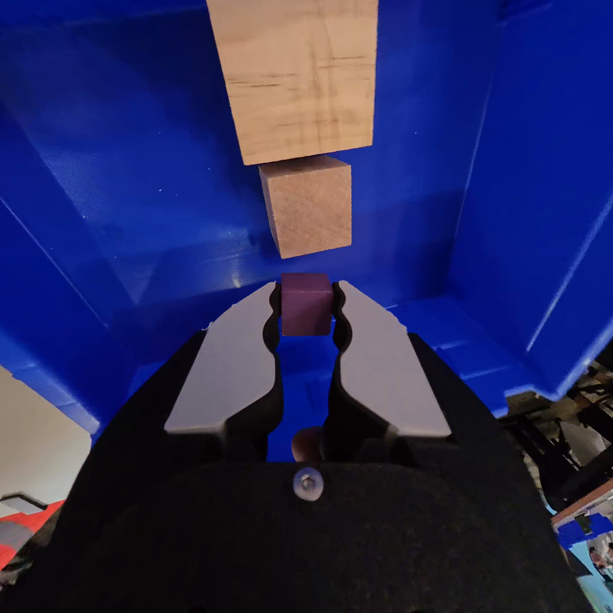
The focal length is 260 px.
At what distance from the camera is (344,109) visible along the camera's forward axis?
93mm

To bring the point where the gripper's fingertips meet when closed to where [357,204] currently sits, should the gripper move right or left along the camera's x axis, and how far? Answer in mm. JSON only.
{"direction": "right", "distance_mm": 32}

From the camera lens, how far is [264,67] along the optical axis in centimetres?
8.2

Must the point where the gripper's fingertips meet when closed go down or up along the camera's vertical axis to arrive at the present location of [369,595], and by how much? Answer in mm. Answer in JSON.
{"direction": "down", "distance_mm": 53}

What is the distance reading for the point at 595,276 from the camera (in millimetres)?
122

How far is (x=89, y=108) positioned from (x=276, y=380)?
0.484 feet

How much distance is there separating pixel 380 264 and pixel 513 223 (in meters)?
0.080

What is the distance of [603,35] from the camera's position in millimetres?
97

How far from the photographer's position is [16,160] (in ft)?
0.395

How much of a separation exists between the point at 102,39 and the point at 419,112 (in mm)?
150

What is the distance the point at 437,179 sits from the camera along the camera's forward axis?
16.5 centimetres

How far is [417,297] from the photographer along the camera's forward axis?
223 mm

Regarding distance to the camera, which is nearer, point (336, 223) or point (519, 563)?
point (519, 563)

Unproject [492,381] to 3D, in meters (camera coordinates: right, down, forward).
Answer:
(0.120, 0.048, 0.166)

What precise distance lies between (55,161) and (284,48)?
0.122m

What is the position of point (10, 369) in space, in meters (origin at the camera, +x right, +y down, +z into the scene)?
(-0.147, 0.031, 0.128)

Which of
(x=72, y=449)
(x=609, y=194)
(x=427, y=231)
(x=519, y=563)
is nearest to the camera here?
(x=519, y=563)

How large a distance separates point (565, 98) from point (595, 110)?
0.57 inches

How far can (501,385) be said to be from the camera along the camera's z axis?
16.3cm

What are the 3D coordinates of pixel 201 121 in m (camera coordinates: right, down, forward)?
(-0.051, -0.090, 0.126)

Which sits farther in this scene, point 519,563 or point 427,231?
point 427,231

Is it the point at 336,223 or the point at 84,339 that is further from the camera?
the point at 84,339

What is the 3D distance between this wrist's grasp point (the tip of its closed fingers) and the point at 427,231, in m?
0.107

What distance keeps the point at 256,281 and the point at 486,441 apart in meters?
0.154

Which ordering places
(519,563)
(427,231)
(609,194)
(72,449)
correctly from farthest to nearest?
(72,449) > (427,231) > (609,194) > (519,563)

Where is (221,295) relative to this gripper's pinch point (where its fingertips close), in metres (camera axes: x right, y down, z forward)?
(-0.062, 0.002, 0.041)

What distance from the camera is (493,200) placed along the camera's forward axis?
6.22 inches
